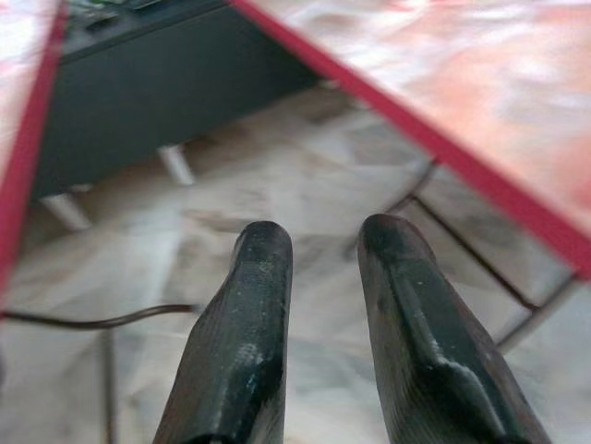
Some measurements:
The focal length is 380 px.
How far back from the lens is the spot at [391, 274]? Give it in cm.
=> 7.1
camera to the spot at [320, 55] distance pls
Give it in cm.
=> 23.2
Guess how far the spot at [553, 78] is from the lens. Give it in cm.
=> 15.9
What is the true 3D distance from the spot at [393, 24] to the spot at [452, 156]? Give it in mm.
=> 120
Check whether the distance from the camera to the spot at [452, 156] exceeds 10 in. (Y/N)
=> N
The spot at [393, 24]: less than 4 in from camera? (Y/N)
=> N
